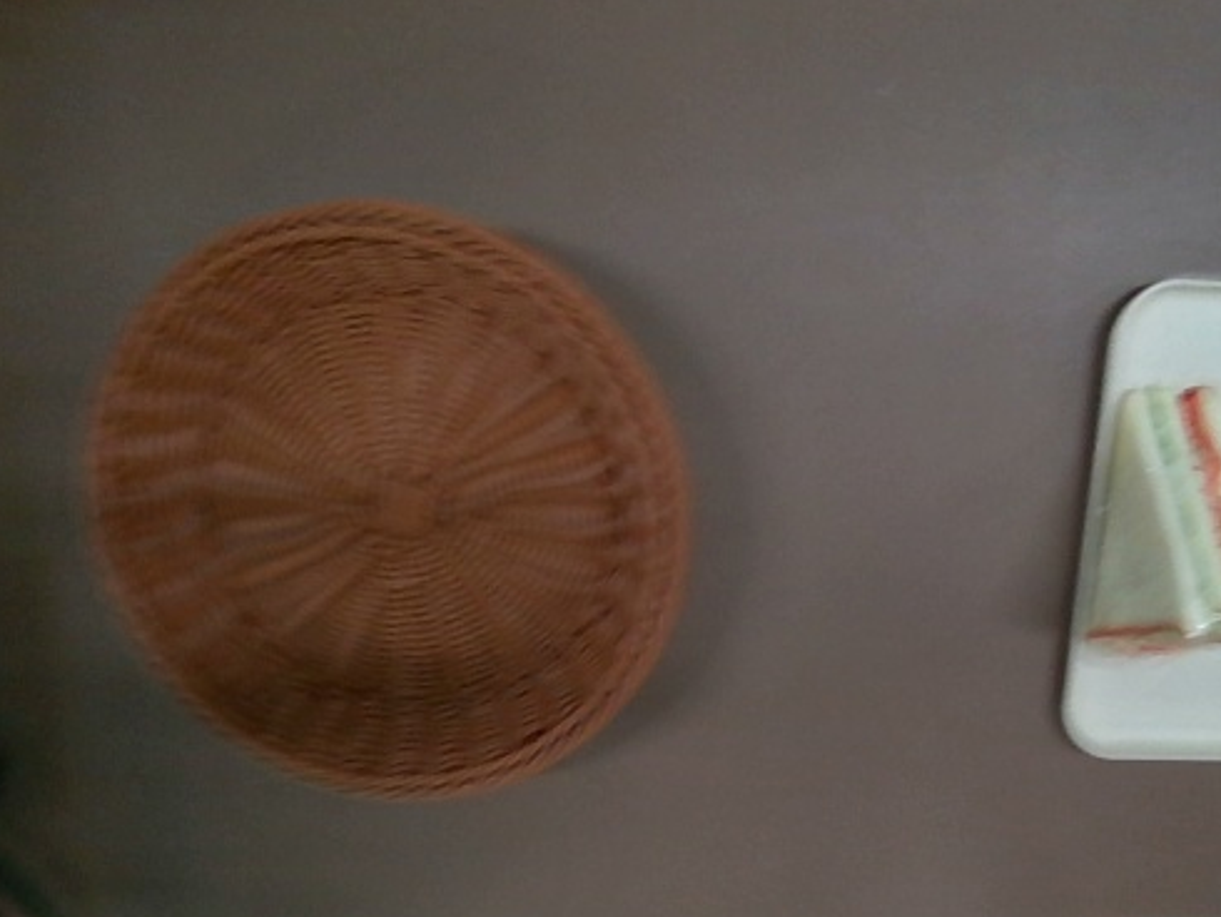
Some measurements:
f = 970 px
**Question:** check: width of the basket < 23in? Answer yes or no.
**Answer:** Yes.

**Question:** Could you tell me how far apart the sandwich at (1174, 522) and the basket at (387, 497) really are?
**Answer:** Close to 16.2in.

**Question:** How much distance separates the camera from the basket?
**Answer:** The camera is 20.4in from the basket.

